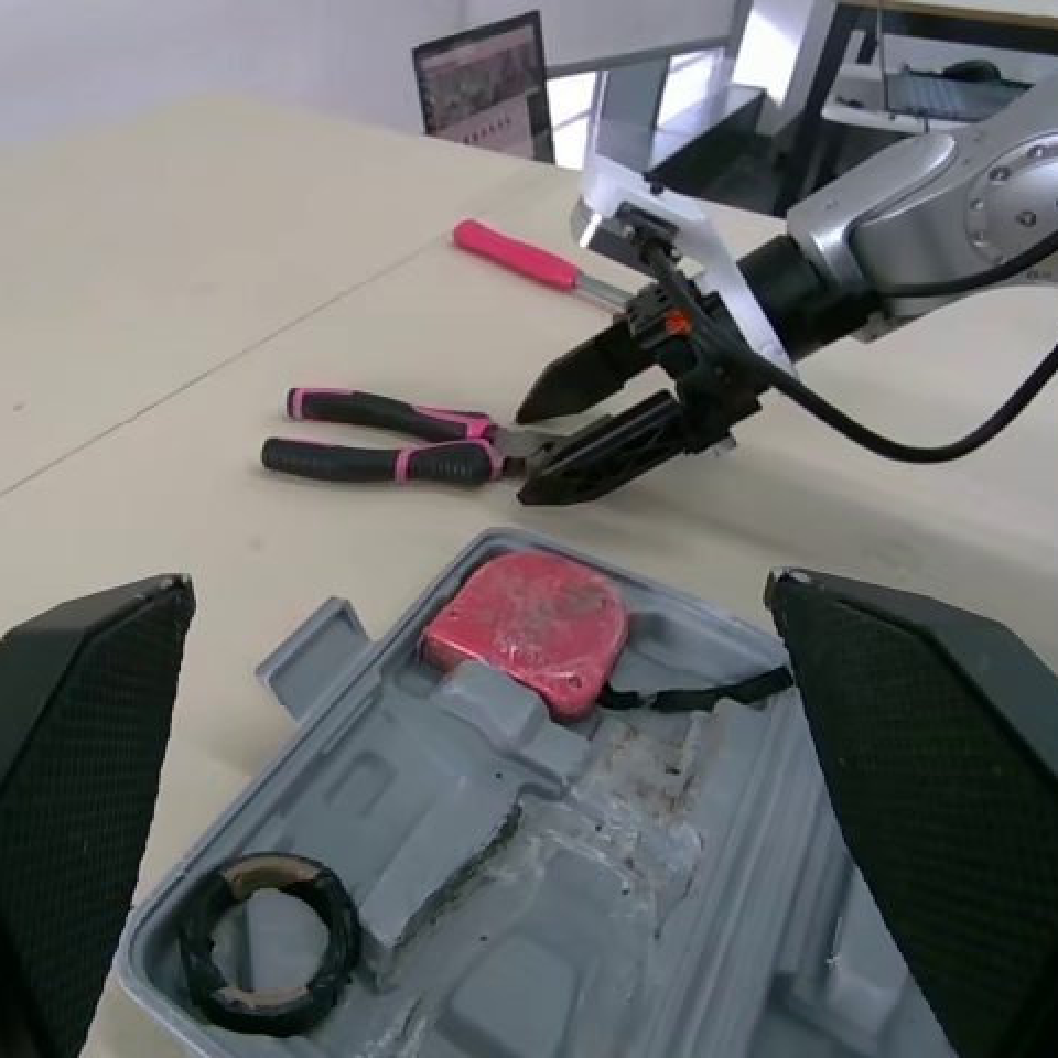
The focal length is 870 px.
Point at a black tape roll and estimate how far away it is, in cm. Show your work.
Pixel: (289, 1012)
Endpoints: (179, 945), (358, 945)
Span in pixels = 358 - 179 = 179 px
Physical span ~ 4.2 cm
Depth = focal length * physical span / span in pixels = 870 * 4.2 / 179 = 20.4 cm
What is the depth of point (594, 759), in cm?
26.3
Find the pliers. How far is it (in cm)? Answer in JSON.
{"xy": [470, 450], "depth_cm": 37.9}
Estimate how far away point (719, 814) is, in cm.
24.5
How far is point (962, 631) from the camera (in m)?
0.073
